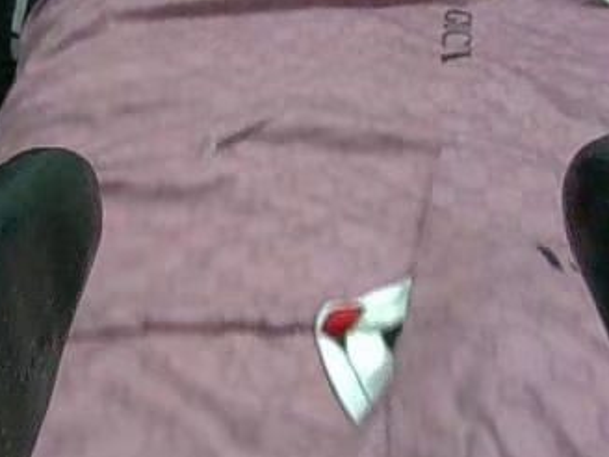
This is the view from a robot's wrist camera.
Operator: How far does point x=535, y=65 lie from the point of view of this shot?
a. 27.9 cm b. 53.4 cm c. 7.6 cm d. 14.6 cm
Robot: b
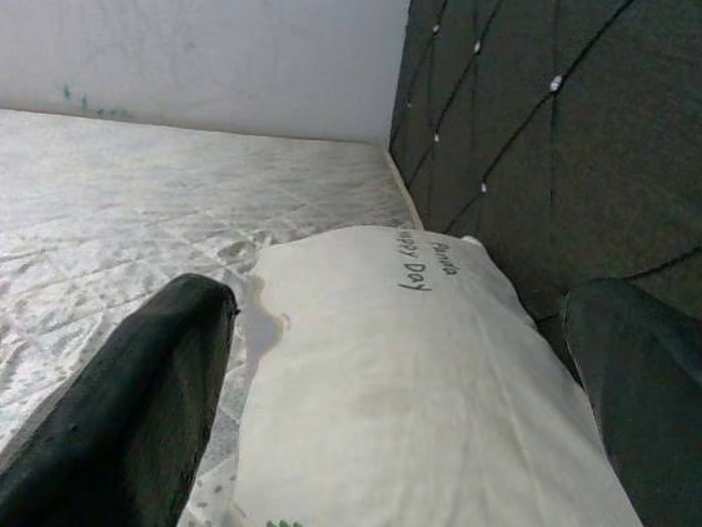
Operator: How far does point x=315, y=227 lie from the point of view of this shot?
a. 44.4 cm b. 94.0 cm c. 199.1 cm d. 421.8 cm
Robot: b
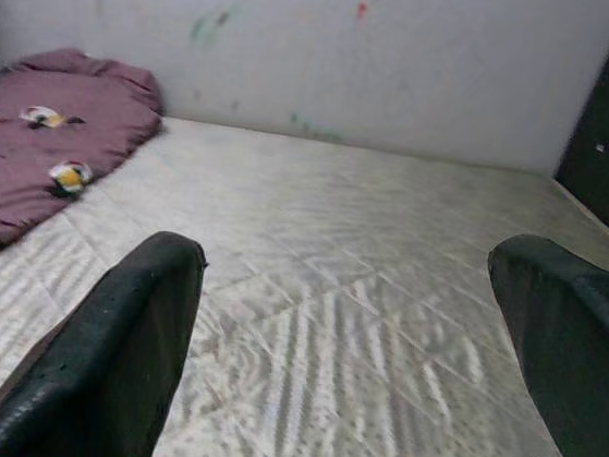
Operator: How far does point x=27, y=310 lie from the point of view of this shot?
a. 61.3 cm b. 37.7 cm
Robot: a
